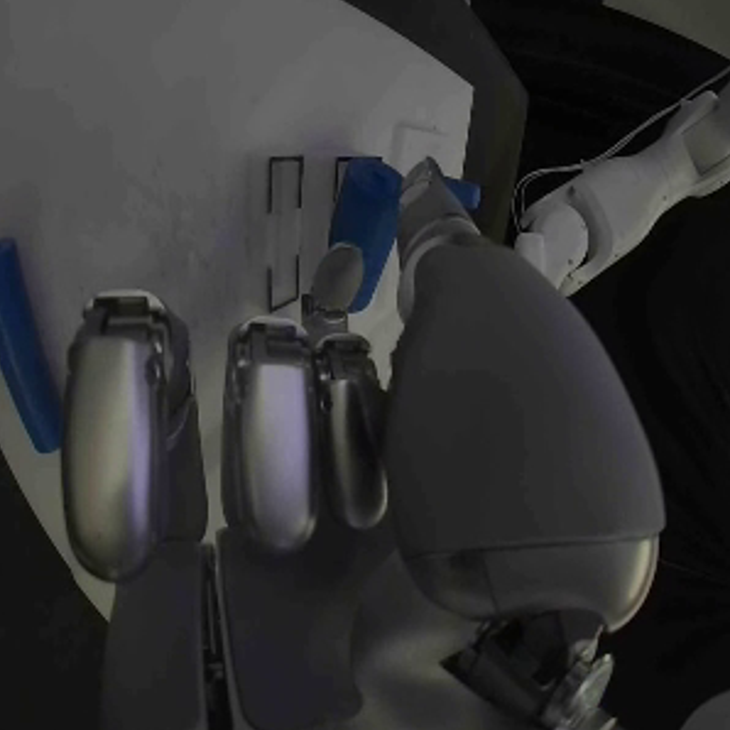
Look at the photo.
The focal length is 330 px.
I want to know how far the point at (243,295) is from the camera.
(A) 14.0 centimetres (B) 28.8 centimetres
(A)
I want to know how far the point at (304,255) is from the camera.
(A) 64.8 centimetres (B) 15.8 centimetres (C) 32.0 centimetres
(B)
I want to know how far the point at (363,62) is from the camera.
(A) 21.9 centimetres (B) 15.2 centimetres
(B)
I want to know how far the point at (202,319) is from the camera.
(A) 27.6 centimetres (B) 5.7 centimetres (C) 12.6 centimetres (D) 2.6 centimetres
(C)
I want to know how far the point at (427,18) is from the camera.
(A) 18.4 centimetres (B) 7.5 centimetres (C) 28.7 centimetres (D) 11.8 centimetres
(A)
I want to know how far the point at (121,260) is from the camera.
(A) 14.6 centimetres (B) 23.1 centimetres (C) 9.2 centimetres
(C)
